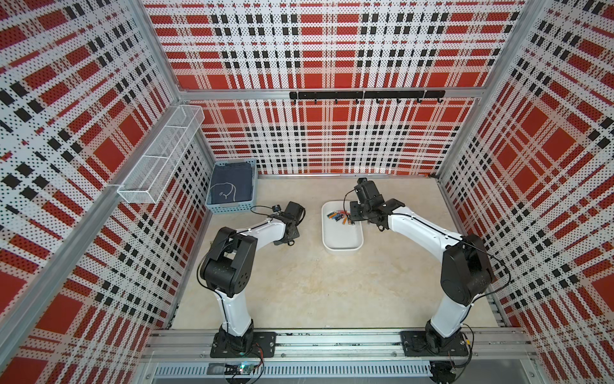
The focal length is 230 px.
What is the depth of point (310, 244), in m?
0.988
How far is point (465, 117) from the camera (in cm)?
102.3
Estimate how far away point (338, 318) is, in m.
0.812
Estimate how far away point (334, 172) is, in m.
1.299
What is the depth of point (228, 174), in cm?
117.0
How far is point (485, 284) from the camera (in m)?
0.493
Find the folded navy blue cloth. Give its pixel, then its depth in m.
(231, 183), 1.095 m
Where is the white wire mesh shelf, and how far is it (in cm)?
(148, 179), 70.3 cm
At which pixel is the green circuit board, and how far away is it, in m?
(246, 369), 0.699 m
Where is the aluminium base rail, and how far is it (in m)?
(371, 358), 0.733 m
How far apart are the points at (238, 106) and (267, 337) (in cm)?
87.7
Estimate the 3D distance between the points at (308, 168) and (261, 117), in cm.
37.0
